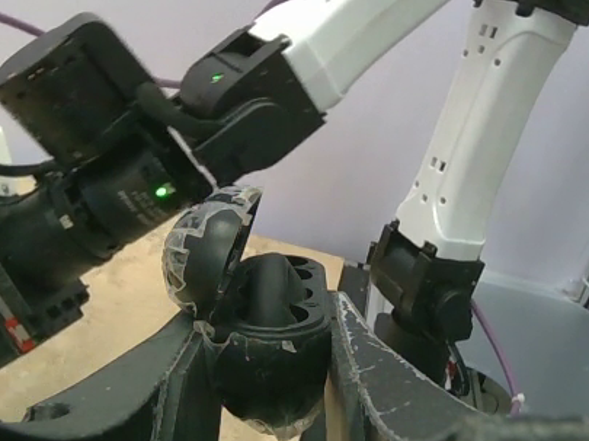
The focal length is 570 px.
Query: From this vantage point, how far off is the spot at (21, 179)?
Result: Roughly 36.0 cm.
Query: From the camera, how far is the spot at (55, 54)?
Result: The depth is 26.9 cm.
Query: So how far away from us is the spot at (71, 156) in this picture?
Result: That's 29.5 cm.
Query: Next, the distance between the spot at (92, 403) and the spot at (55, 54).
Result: Estimated: 23.4 cm.
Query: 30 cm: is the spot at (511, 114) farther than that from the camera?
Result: Yes
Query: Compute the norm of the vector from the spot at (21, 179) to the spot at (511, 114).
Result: Roughly 33.7 cm.
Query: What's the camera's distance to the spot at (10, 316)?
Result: The camera is 31.4 cm from the spot at (10, 316).
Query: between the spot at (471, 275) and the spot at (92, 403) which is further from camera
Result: Probably the spot at (471, 275).
